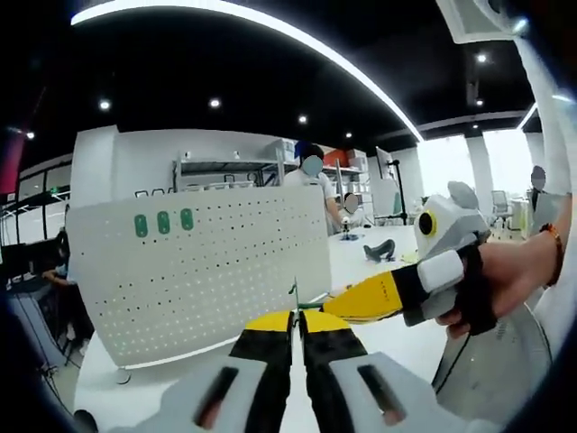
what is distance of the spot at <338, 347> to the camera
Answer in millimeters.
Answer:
62 millimeters
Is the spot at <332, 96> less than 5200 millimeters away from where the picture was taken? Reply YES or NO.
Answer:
YES
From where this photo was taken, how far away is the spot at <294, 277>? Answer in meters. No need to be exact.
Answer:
0.53 meters
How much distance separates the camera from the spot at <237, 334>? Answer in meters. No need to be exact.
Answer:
0.41 meters
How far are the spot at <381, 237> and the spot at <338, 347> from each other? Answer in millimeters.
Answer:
1497 millimeters
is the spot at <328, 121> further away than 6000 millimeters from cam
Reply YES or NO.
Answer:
NO
